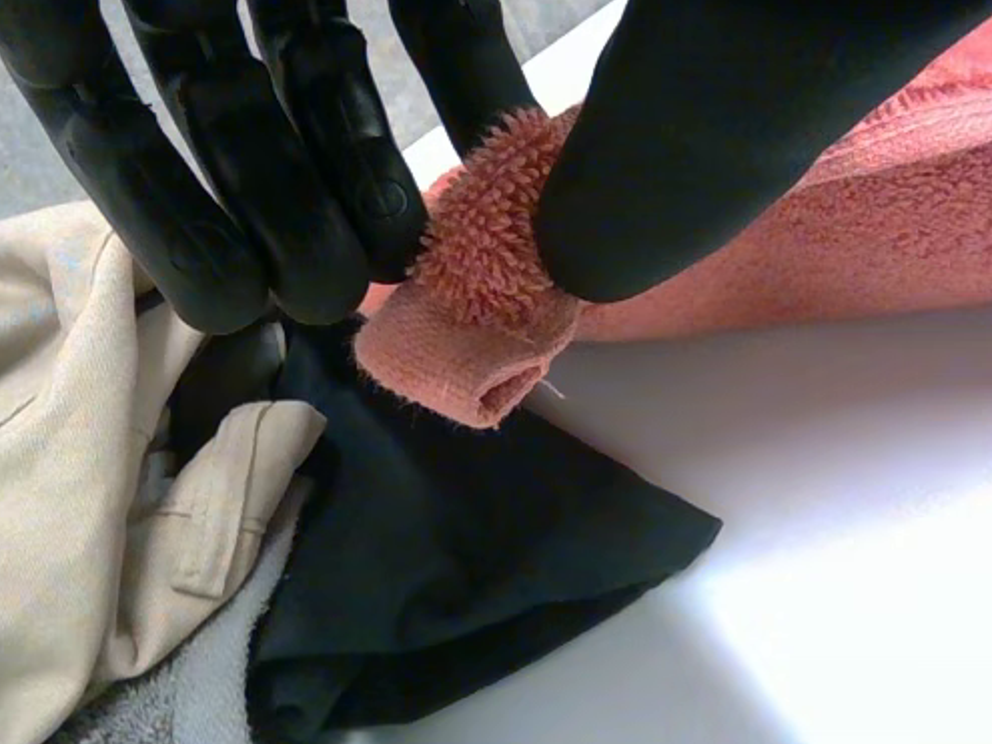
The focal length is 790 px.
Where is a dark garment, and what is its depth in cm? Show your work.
Pixel: (455, 554)
Edge pixels: (297, 543), (668, 577)
Size in pixels = √((668 - 297)² + (577 - 543)²) = 373 px
Actual size ≈ 10.0 cm
Depth = focal length · actual size / size in pixels = 790 · 10.0 / 373 = 21.2 cm
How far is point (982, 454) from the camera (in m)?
0.19
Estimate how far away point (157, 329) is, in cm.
22.6
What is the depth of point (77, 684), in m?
0.17
